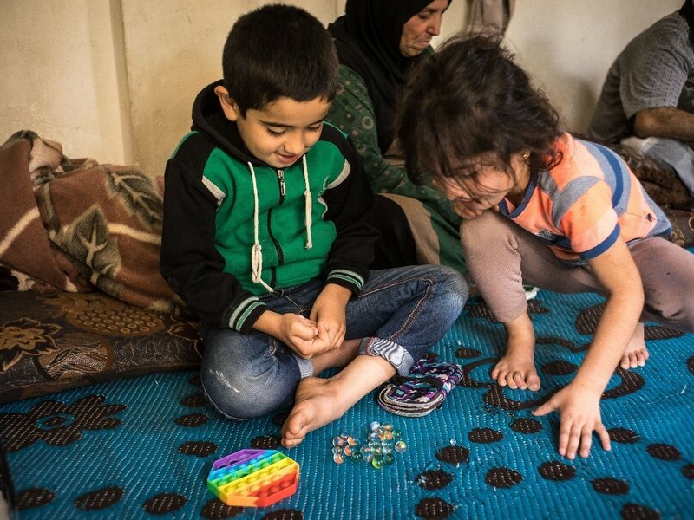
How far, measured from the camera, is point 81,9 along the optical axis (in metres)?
2.00

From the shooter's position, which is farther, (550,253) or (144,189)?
(144,189)

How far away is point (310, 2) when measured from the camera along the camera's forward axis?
2.29 meters

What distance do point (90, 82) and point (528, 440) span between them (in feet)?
5.55

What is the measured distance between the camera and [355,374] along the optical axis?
1.18m

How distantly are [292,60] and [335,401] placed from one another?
22.4 inches

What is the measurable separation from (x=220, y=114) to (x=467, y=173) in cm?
47

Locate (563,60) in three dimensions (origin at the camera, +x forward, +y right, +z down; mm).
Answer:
(2760, 900, -831)

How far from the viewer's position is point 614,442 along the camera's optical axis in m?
1.05

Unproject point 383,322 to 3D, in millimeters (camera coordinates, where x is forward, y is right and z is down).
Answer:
(1353, 75, 128)

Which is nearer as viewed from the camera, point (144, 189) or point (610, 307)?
point (610, 307)

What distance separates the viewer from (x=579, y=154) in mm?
1138

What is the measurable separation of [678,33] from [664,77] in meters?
0.15

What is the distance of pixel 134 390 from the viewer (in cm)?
128

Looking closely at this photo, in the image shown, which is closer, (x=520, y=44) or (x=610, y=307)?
(x=610, y=307)

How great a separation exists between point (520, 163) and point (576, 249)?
0.17 meters

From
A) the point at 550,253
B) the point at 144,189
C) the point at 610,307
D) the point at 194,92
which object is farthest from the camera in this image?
the point at 194,92

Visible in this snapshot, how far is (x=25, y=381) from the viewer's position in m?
1.21

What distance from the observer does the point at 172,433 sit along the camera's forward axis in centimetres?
112

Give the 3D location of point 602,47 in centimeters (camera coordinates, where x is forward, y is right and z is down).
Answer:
(283, 109, -91)

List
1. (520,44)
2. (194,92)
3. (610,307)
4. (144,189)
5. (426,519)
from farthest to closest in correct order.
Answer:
(520,44) > (194,92) > (144,189) > (610,307) > (426,519)

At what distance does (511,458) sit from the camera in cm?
102

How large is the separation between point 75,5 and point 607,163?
1599 millimetres
